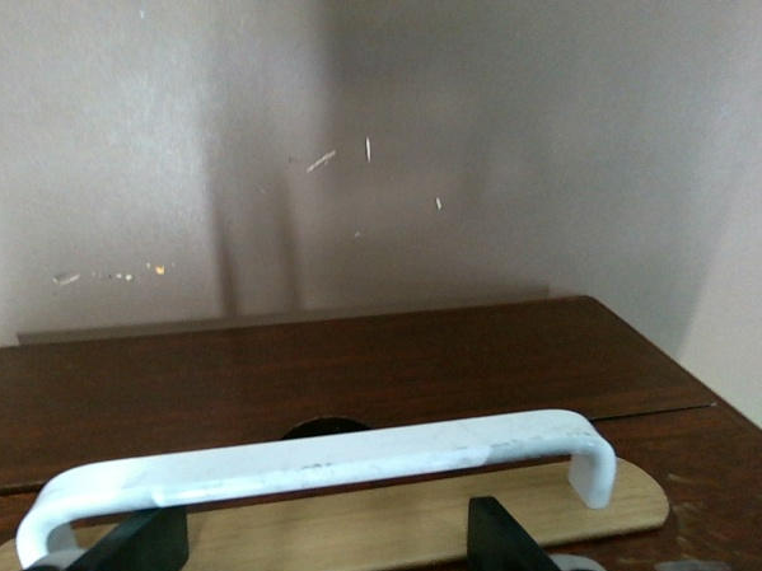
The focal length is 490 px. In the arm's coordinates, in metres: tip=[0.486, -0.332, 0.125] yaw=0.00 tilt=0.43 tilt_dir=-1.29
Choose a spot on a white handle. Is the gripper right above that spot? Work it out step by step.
White handle: at (206, 476)
Where the gripper would land: (321, 434)
Gap right in the picture ~ -0.031 m
Gap up in the picture ~ 0.037 m (measured parallel to the ground, though from here the point appears below the landing spot)
Picture right, in the arm's axes = (cos(yaw), sin(yaw)) = (cos(0.00), sin(0.00)) = (1.000, 0.000)
Picture up, in the arm's axes = (-sin(yaw), cos(yaw)) = (0.000, 1.000)
Move = gap right * picture right + gap up * picture up = -0.031 * (1.000, 0.000) + 0.037 * (0.000, 1.000) = (-0.031, 0.037) m
Goal = tip + move = (0.486, -0.332) + (-0.031, 0.037) = (0.455, -0.295) m
Length of the move = sqrt((-0.031)**2 + 0.037**2) = 0.048 m
Lined up (within 0.02 m)? 0.048 >= 0.02, so no
